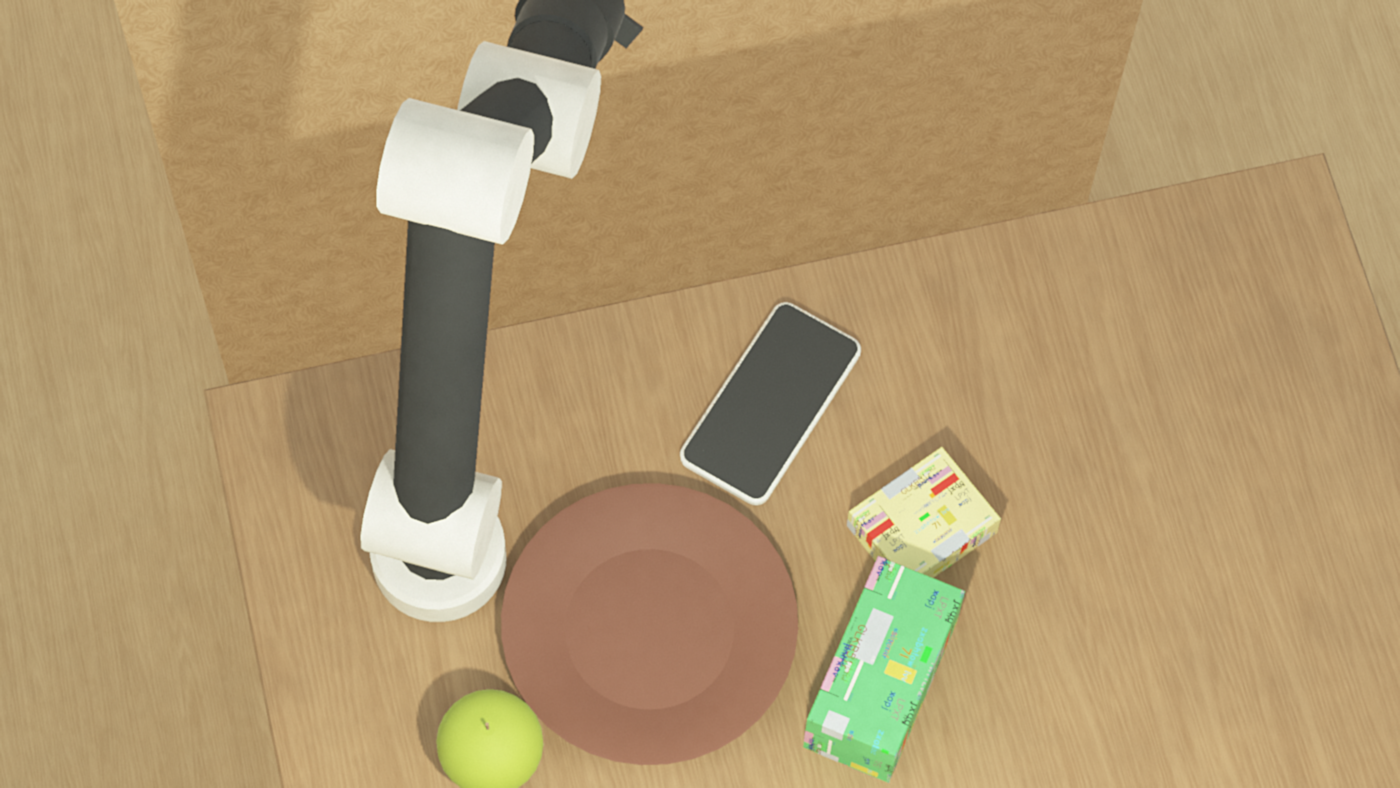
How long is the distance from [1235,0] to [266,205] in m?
1.119

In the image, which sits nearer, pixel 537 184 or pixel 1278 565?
pixel 1278 565

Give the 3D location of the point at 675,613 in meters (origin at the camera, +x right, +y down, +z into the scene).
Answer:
(-0.017, 0.156, 2.370)

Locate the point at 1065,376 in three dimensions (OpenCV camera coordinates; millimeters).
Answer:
(269, -13, 2449)

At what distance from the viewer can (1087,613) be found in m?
2.378

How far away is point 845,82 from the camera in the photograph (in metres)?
3.001

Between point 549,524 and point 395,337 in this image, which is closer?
point 549,524

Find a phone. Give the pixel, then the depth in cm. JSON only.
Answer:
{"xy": [770, 403], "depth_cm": 242.9}

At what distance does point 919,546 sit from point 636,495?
0.206 metres

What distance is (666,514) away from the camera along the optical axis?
2.389 meters

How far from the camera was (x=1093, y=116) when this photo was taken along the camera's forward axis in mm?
3190

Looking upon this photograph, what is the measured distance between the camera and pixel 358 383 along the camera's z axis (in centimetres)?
243.9

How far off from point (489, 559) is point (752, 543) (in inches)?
7.41

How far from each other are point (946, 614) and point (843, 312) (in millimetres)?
275

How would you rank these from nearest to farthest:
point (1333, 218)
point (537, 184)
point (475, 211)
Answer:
point (475, 211), point (1333, 218), point (537, 184)

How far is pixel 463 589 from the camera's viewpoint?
234.2cm

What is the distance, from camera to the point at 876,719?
2.274m

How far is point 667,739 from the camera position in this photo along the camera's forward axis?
91.50 inches
